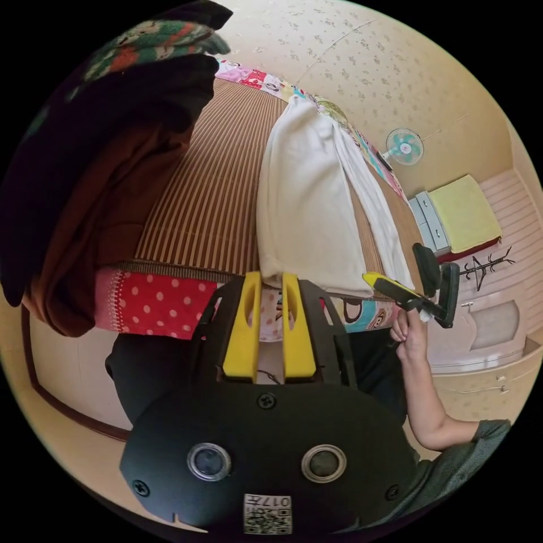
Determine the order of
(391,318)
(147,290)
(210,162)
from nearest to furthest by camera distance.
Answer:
(147,290)
(210,162)
(391,318)

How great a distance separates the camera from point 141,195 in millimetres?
171

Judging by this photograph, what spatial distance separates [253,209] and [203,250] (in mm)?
122

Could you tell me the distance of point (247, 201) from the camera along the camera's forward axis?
28.1 cm

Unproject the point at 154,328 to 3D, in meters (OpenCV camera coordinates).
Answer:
(-0.178, 0.075, 0.192)

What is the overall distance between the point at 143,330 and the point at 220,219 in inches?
8.45

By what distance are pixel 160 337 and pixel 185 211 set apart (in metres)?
0.208

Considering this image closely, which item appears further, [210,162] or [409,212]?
[409,212]

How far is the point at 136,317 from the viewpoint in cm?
17.5

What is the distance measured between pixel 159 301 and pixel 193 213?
0.145 metres

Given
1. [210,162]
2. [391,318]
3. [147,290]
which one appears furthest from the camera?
[391,318]

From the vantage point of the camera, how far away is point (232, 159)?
287mm

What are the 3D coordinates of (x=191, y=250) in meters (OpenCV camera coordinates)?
(-0.121, -0.039, 0.215)

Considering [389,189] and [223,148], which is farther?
[389,189]

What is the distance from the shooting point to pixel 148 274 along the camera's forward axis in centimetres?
18.5

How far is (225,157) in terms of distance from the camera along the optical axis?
0.927 ft

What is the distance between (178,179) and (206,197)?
0.072 meters

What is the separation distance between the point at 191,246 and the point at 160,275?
6.1cm

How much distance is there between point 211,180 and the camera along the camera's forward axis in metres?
0.255

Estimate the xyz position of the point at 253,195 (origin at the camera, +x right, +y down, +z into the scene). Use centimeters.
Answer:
(-4.1, -16.3, 29.0)

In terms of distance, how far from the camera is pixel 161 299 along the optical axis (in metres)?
0.190

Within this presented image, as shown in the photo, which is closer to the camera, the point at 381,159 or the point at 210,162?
the point at 210,162

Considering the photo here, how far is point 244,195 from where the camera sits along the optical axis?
0.917ft
